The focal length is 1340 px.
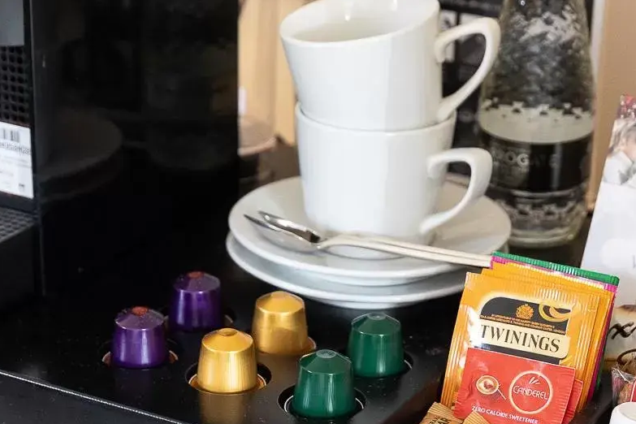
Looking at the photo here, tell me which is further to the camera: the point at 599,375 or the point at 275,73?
the point at 275,73

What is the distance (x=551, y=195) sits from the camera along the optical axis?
937 mm

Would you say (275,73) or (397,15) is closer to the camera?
(397,15)

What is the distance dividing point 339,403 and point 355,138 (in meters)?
0.19

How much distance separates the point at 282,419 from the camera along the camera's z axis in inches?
27.2

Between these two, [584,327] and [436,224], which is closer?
[584,327]

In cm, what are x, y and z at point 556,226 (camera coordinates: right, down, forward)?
(17, 1, 95)

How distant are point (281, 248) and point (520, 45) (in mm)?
226

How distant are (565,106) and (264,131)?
304 mm

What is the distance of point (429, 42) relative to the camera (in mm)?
811

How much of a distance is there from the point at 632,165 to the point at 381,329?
0.19 meters

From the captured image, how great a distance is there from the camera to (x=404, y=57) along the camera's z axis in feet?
2.63

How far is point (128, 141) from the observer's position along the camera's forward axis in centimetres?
89

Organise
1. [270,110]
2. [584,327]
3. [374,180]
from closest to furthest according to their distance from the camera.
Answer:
1. [584,327]
2. [374,180]
3. [270,110]

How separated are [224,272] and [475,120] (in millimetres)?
293

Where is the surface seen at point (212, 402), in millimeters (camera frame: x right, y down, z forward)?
(-56, 101, 706)

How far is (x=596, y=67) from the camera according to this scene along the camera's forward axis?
3.36 ft

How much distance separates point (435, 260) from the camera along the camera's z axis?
0.82 metres

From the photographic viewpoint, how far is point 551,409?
702mm

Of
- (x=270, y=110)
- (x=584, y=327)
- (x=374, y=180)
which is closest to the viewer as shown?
(x=584, y=327)

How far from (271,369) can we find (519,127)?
0.96 ft

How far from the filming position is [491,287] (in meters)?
0.73

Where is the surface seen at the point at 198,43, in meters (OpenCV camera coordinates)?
(-0.08, -0.12, 0.95)
